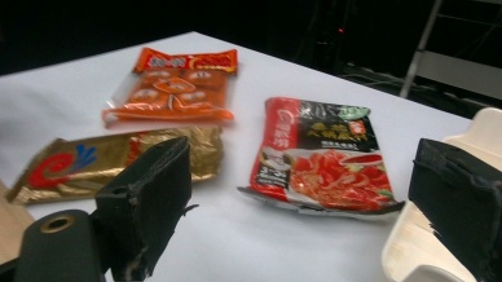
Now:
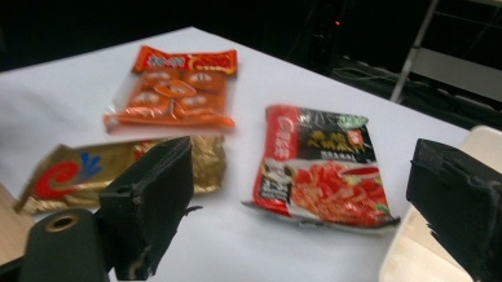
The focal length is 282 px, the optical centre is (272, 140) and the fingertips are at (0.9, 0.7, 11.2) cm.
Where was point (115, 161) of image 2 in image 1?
[110, 151]
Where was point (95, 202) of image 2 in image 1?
[88, 192]
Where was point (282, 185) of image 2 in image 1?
[281, 172]
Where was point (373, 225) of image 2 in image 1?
[376, 209]
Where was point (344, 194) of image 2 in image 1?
[346, 180]
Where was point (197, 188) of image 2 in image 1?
[193, 177]
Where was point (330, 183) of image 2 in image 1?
[331, 170]
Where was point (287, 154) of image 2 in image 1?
[287, 144]
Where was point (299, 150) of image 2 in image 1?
[299, 140]
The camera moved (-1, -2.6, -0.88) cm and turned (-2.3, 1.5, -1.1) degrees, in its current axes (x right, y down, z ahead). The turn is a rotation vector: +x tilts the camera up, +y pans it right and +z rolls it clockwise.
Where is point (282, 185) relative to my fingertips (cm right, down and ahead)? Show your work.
Same point in image 1: (281, 172)
Lens distortion: small
Corrected for the turn = (281, 172) rotated by (2.3, -1.5, 1.1) degrees = (273, 161)
Parallax in y = 161 - 185 = -24 px
Pixels from centre = 161 - 140 = 21 px
Depth = (focal length × move down - pixels from centre × move ahead) / parallax = (282 × (-2.6) - 21 × (-0.88)) / (-24) = (-733.2 - (-18.48)) / (-24) = -714.72 / (-24) = 29.8 cm
Right of the camera = (x - centre x) × depth / focal length = (282 - 272) × 29.8 / 282 = 1.1 cm
Down from the camera = (y - centre y) × depth / focal length = (185 - 140) × 29.8 / 282 = 4.8 cm
Offset = (right, down, depth) - fingertips = (1.1, 4.8, 29.8) - (0.9, 0.7, 11.2) = (0.2, 4.1, 18.6) cm
Between the fingers? no
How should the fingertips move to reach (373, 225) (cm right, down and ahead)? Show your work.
Same point in image 1: (376, 209)
Lens distortion: small
Corrected for the turn = (376, 209) rotated by (2.3, -1.5, 1.1) degrees = (366, 198)
Parallax in y = 198 - 225 = -27 px
Pixels from centre = 198 - 140 = 58 px
Depth = (focal length × move down - pixels from centre × move ahead) / parallax = (282 × (-2.6) - 58 × (-0.88)) / (-27) = (-733.2 - (-51.04)) / (-27) = -682.16 / (-27) = 25.3 cm
Right of the camera = (x - centre x) × depth / focal length = (373 - 272) × 25.3 / 282 = 9.1 cm
Down from the camera = (y - centre y) × depth / focal length = (225 - 140) × 25.3 / 282 = 7.6 cm
Offset = (right, down, depth) - fingertips = (9.1, 7.6, 25.3) - (0.9, 0.7, 11.2) = (8.2, 6.9, 14.1) cm
Between the fingers? no
